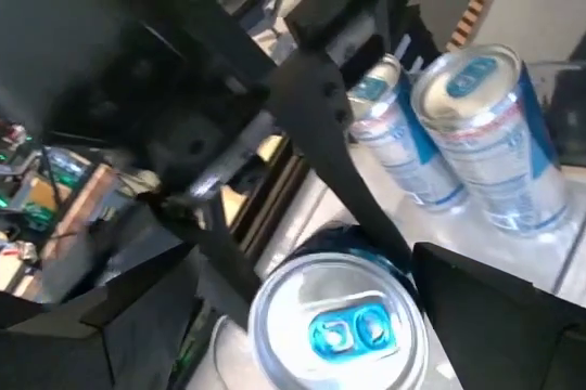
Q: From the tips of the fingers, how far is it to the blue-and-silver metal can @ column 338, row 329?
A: 2.2 cm.
